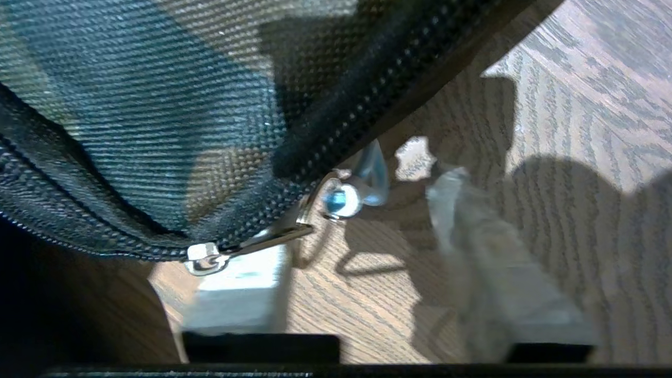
**What's the range from the camera to the surface at x=622, y=178? I need it in inches.**
approx. 8.0 inches

**What's the camera's distance to the surface at x=621, y=215? I need it in inches.**
approx. 8.3 inches

**How far from the camera would you say the surface at x=657, y=246 is? I need it in inches.**
approx. 8.3 inches

**Give me the difference in range between the surface at x=136, y=274 and the surface at x=409, y=193, the first being farther. I need it in inches.**
approx. 2.9 inches

